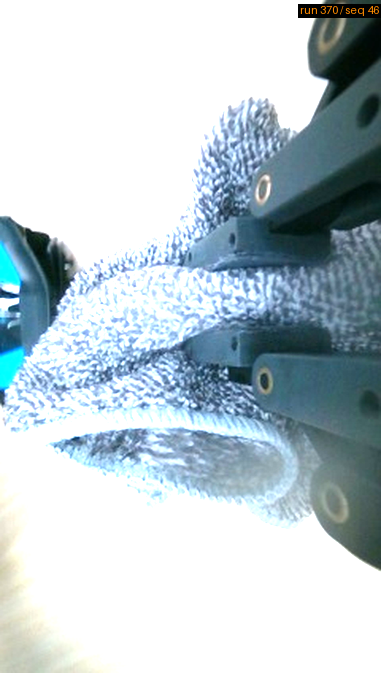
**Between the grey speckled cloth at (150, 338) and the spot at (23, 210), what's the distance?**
0.099 metres.

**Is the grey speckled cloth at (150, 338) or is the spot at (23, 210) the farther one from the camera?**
The spot at (23, 210).

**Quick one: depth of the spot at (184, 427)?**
0.088 metres.

